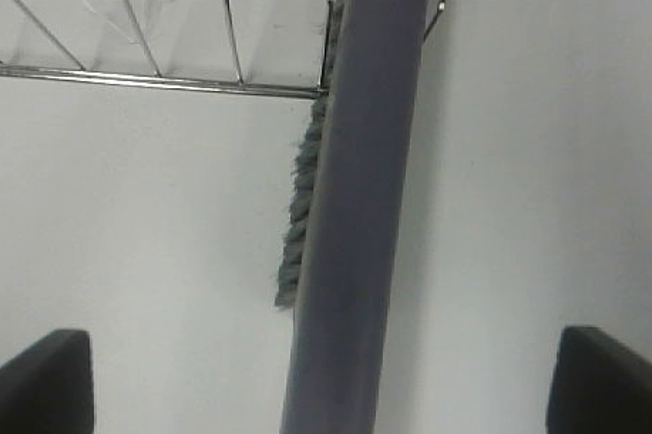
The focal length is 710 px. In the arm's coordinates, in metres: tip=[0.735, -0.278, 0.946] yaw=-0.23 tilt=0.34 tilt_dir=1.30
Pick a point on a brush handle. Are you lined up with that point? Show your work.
Brush handle: pixel (342, 303)
Spot straight below the gripper: (307, 274)
Offset right in the picture ≈ 0.011 m
Offset up in the picture ≈ -0.009 m
Picture right, in the arm's axes = (cos(yaw), sin(yaw)) = (cos(-0.23), sin(-0.23)) = (0.974, -0.228)
Picture up, in the arm's axes = (-sin(yaw), cos(yaw)) = (0.228, 0.974)
Move = offset right × picture right + offset up × picture up = 0.011 × (0.974, -0.228) + (-0.009) × (0.228, 0.974) = (0.009, -0.011) m
New position = tip + move = (0.735, -0.278) + (0.009, -0.011) = (0.744, -0.289) m
Length of the move = √(0.009² + (-0.011)²) = 0.014 m
Lined up (within 0.02 m)? 0.014 < 0.02, so yes
